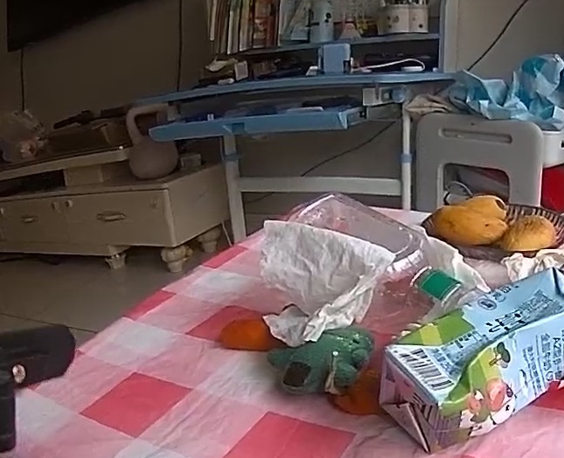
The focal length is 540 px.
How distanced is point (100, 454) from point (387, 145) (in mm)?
1453

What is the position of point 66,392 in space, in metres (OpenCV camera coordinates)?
(-0.153, 0.098, 0.337)

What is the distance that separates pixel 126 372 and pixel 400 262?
0.651 ft

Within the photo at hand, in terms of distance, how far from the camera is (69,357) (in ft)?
0.598

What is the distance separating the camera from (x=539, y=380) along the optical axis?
248 mm

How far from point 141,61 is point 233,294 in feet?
6.109

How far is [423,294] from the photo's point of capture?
1.086 feet

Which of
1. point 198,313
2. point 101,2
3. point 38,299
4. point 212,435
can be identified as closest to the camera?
point 212,435

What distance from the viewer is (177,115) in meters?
1.474

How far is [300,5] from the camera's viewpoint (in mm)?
1588

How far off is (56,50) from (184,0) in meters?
0.820

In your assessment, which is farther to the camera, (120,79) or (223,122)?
(120,79)

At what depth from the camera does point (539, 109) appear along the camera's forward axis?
115.4 cm

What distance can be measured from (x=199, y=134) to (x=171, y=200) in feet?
1.289

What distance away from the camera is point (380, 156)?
1.629 m

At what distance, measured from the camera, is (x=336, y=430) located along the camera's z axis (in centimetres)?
26.8

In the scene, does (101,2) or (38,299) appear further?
(101,2)

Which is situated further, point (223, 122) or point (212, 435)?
point (223, 122)

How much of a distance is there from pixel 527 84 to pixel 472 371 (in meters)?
1.133

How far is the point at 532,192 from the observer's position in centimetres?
116.8

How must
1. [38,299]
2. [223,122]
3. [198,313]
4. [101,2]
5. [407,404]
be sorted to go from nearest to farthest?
[407,404], [198,313], [223,122], [38,299], [101,2]

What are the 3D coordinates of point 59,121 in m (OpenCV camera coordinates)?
(-1.010, -0.521, 2.256)

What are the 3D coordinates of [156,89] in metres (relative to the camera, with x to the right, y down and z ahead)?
(-0.517, -0.564, 2.064)
